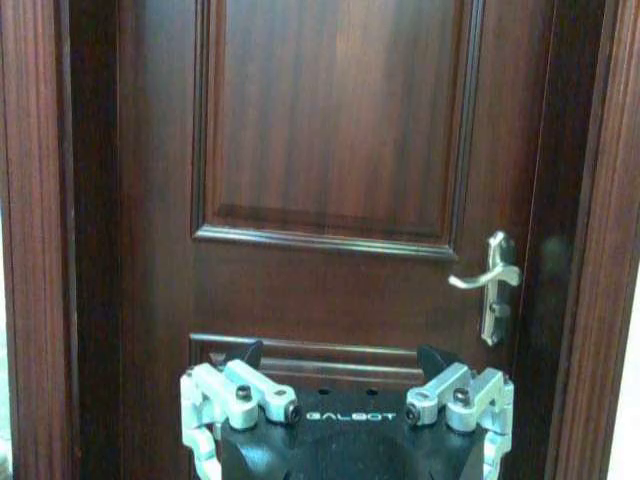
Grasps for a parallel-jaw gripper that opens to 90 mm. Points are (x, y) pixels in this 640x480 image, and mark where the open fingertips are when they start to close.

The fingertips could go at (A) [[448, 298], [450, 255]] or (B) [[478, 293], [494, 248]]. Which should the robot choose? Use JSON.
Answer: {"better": "B", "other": "off_balance"}

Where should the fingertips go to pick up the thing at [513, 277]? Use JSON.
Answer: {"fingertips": [[476, 293], [477, 252]]}

